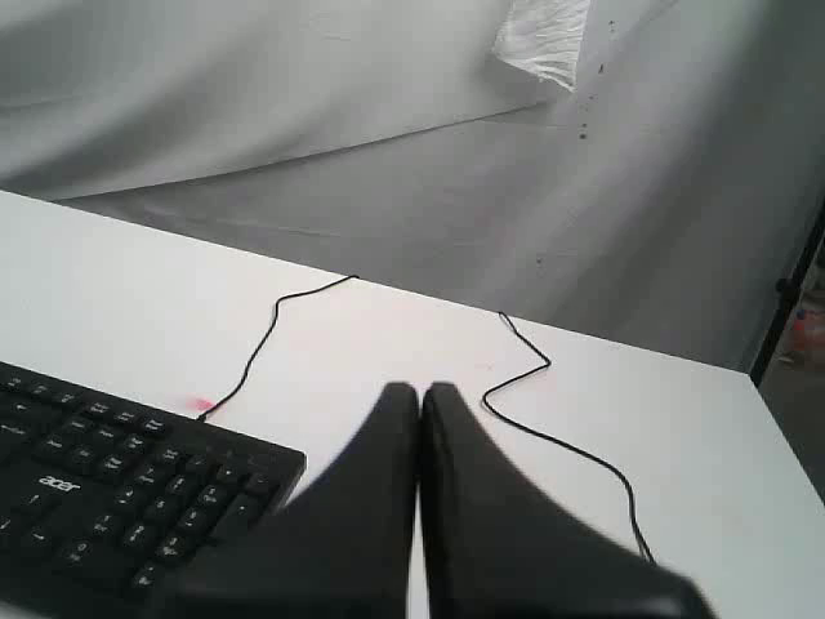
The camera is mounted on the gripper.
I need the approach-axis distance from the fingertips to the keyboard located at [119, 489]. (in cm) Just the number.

19.0

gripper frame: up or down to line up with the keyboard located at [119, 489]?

down

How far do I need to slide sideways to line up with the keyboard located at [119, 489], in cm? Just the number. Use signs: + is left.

15.9

